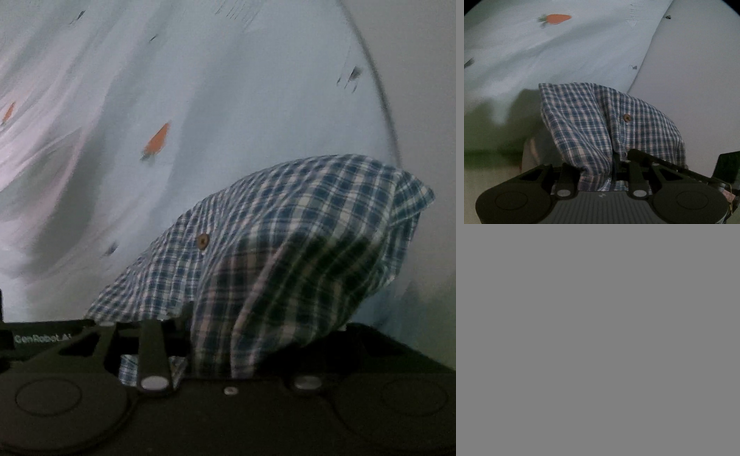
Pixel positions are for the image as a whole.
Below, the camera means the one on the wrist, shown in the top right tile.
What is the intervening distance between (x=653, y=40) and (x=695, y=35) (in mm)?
191

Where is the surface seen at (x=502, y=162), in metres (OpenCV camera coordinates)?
(-0.352, 0.136, 0.327)

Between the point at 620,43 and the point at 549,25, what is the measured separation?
0.729 ft

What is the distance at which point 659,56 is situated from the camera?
0.41 m

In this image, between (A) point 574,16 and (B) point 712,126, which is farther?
(B) point 712,126

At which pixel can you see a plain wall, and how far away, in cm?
(696, 77), 32.4 cm

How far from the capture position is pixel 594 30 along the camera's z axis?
25.7 centimetres

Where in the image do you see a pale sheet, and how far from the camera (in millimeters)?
(567, 51), 252 millimeters

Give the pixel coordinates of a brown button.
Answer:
(627, 117)

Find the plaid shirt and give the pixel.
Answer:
(602,120)

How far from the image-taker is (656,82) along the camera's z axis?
414mm

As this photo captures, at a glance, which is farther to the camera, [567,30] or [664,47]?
[664,47]

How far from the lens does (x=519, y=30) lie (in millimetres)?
151

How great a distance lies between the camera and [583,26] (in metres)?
0.23

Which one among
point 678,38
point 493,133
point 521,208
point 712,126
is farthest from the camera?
point 678,38

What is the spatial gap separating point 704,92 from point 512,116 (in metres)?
0.55

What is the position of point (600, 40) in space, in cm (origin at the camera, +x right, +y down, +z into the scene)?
(-0.7, -22.0, 28.5)

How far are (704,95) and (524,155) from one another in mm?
584

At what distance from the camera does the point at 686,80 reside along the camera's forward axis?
34.6 centimetres

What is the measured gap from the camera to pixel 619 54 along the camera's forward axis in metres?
0.35

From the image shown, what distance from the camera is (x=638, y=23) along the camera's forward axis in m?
0.33
